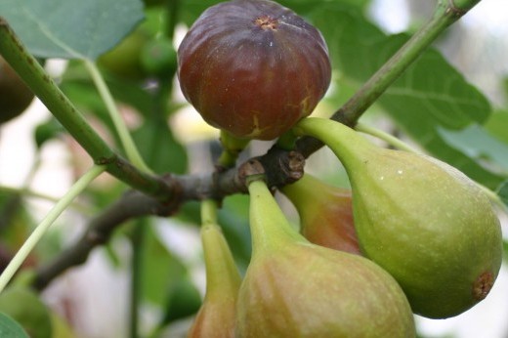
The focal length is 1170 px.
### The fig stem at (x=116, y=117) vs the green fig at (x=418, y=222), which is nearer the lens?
the green fig

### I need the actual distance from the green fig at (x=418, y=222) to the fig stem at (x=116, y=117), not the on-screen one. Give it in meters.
0.153 m

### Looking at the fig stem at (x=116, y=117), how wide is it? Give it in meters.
0.004 m

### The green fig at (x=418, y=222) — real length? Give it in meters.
0.068 m

